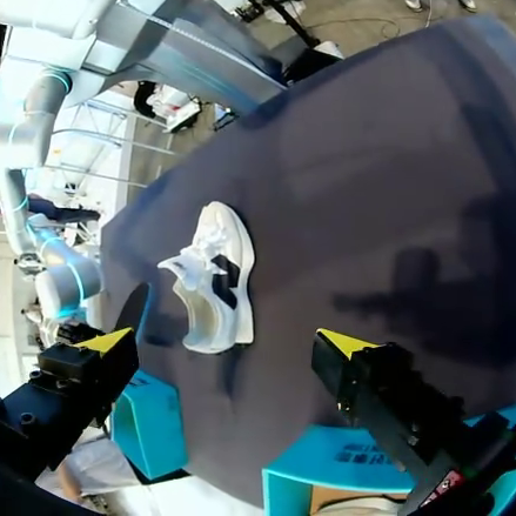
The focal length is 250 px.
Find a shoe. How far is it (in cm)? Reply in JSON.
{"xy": [210, 268], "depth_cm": 42.2}
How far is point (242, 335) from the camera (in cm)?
43.2
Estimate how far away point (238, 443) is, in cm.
42.0
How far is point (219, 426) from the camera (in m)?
0.467
